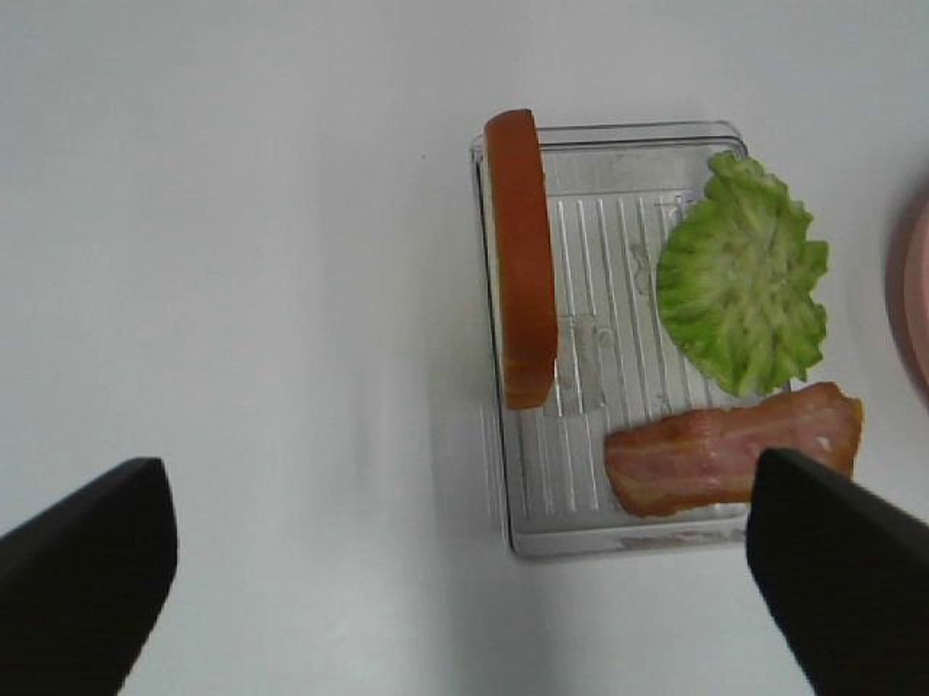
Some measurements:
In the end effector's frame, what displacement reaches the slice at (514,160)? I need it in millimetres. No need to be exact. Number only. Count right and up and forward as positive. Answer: 21, 35, 152
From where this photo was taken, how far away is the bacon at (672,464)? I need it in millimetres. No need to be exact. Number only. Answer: 353
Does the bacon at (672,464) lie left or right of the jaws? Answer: right
